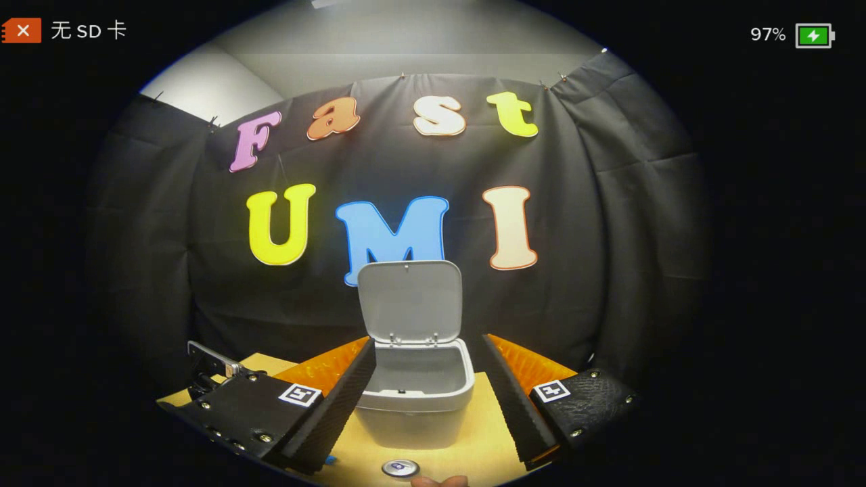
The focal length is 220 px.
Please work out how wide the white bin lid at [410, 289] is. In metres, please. Around 0.190 m, I'd say.
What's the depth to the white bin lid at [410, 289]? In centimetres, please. Roughly 38.1 cm from the viewpoint.
